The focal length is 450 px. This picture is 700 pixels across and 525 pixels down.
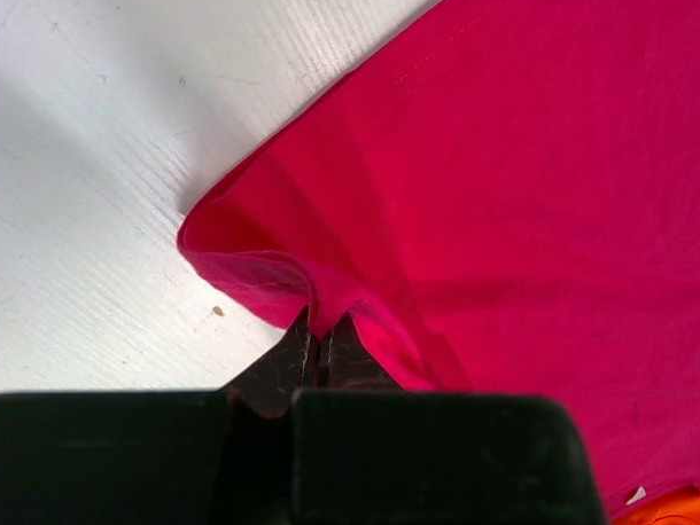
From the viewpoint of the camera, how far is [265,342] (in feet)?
0.78

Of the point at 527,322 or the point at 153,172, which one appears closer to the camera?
the point at 153,172

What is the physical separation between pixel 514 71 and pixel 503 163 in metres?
0.04

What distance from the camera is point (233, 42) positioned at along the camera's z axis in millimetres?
157

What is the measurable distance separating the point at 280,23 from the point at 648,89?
0.565ft

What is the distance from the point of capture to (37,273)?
18.4 centimetres

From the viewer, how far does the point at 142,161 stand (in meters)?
0.17

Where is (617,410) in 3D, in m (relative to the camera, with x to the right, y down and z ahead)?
(0.220, 0.122, 0.369)

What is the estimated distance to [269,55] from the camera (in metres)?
0.16

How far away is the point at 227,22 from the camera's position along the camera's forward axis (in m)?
0.15

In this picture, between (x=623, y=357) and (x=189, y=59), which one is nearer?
(x=189, y=59)

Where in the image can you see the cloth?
(502, 193)

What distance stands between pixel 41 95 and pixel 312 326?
0.12 m

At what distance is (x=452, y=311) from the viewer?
0.27 m

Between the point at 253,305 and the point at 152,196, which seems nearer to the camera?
the point at 152,196

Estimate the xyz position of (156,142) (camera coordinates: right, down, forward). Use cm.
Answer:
(-7.3, -4.5, 16.8)

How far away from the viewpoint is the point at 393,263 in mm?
235

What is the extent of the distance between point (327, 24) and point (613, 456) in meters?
0.45
